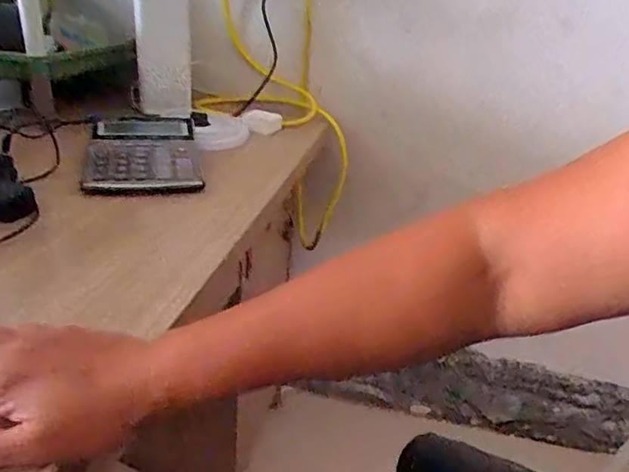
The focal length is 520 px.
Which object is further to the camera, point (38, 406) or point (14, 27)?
point (14, 27)

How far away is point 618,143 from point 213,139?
0.602 metres

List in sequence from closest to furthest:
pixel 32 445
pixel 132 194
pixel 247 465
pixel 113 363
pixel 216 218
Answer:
1. pixel 32 445
2. pixel 113 363
3. pixel 132 194
4. pixel 216 218
5. pixel 247 465

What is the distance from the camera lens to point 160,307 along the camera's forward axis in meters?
0.423

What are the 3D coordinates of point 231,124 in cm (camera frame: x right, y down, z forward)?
(-13.4, -18.1, 83.9)

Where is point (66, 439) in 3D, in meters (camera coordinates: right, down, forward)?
(-0.137, 0.112, 0.285)

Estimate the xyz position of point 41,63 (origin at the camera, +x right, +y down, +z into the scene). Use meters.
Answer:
(-0.444, -0.281, 0.843)

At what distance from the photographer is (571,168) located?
0.298 m

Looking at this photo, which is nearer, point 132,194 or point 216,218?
point 132,194

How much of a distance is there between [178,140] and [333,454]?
0.787 metres

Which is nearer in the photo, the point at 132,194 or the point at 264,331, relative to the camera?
the point at 264,331

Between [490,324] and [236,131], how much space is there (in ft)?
1.948

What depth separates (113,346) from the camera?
33.1 centimetres

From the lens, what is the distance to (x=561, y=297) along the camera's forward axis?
0.954 feet

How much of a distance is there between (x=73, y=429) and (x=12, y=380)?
51mm

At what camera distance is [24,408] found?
286 millimetres

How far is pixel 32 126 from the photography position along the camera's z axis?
2.137ft

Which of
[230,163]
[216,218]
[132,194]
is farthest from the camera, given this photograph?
[216,218]

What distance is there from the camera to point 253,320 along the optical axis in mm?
317

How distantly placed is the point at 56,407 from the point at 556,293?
0.285 m

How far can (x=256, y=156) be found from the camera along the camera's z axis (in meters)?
0.876

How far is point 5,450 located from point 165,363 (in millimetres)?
92

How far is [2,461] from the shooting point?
27.7 cm
